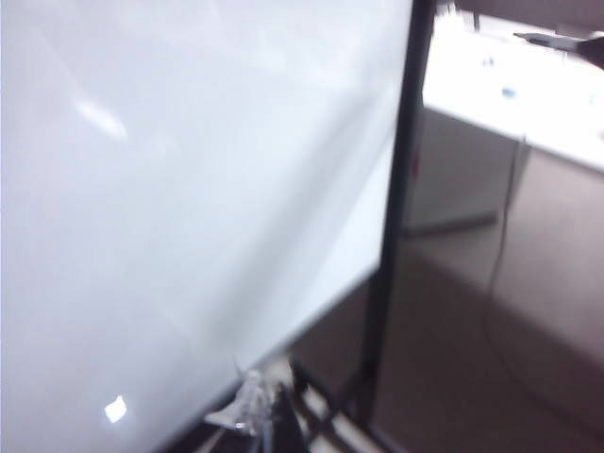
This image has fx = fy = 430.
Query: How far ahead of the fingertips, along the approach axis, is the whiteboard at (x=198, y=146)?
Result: 296 millimeters
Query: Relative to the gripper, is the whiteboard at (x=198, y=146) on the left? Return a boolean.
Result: True
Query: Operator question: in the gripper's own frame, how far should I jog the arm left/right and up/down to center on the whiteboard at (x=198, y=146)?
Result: Left: 91 millimeters, down: 40 millimeters
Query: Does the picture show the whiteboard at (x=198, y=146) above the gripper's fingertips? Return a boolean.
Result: True
